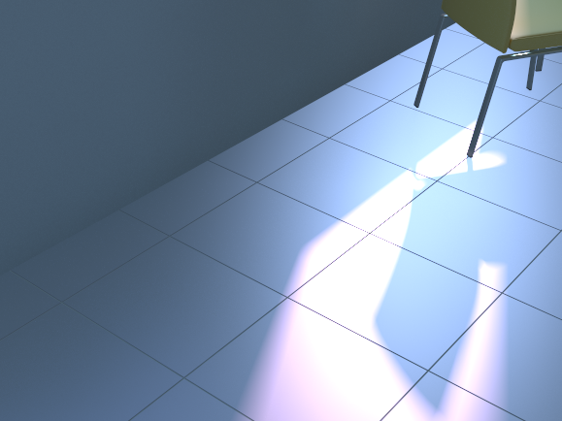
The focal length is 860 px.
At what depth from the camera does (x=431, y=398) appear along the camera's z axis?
1772 mm

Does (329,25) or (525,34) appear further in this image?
(329,25)

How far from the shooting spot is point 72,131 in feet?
6.88

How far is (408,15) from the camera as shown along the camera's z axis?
3.21 metres

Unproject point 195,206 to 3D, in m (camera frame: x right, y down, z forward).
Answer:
(-0.23, -0.01, 2.36)

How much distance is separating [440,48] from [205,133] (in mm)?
1231

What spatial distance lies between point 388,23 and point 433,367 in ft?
5.33

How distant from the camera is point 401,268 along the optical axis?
215cm

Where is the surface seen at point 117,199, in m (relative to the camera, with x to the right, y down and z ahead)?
(-0.43, -0.03, 2.31)

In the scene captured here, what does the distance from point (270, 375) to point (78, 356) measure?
0.42 metres

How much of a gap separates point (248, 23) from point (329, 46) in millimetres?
453

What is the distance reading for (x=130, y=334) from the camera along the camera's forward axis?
1.92m

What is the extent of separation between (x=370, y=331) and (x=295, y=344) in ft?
0.59

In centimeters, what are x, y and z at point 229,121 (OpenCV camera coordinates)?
(-15, -26, 258)

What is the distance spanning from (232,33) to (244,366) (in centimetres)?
103

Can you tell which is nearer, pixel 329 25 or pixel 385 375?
pixel 385 375

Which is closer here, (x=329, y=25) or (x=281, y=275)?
(x=281, y=275)

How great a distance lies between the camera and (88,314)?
1967 millimetres

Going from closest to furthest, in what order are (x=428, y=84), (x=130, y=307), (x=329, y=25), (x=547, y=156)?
(x=130, y=307) → (x=547, y=156) → (x=329, y=25) → (x=428, y=84)

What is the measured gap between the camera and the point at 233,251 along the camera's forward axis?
2185 mm

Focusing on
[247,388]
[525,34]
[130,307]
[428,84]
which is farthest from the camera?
[428,84]

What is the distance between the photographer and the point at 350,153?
2.62 m

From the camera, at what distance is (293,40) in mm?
2689
